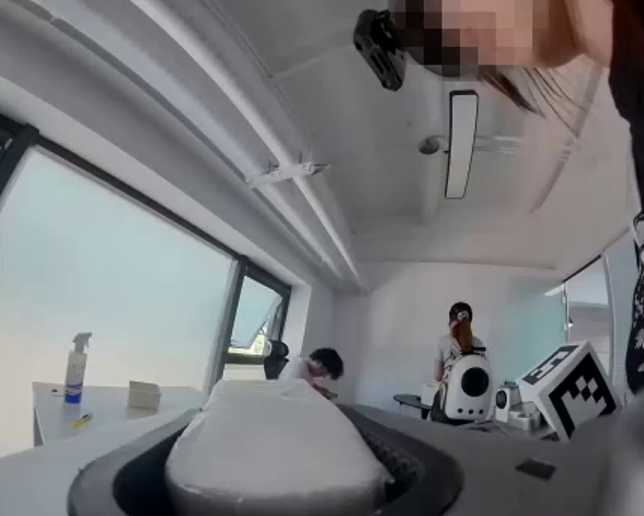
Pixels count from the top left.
Comparing how far the box near (144, 396) and the surface at (130, 124) are from the camera, the farther is the surface at (130, 124).
Comparing how far the surface at (222, 288) and the surface at (412, 288) are from the camera, the farther is the surface at (412, 288).
Comparing how far the surface at (466, 297) and the surface at (139, 228) are from the camera, the farther is the surface at (466, 297).
The 3D distance between the box near (144, 396) and the surface at (130, 124) comes to 1.2 m.
